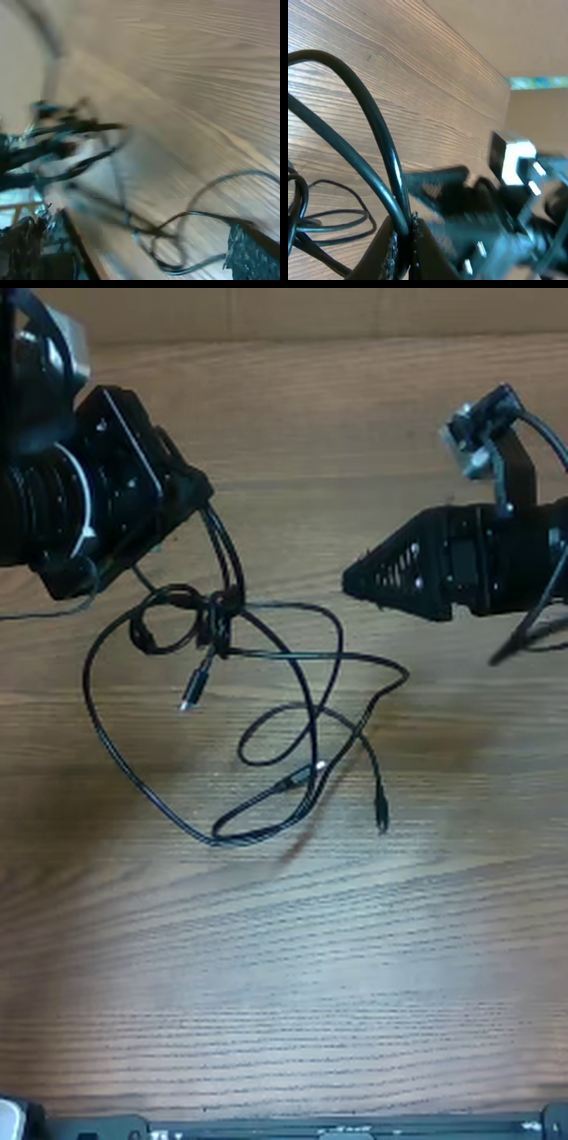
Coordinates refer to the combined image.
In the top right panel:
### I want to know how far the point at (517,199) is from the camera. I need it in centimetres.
24.0 centimetres

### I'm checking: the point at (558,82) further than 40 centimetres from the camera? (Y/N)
Y

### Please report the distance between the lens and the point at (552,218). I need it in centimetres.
26.3 centimetres

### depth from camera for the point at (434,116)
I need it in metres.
0.667 metres

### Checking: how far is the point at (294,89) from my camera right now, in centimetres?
38.5 centimetres

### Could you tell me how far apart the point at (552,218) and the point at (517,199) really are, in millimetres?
53 millimetres

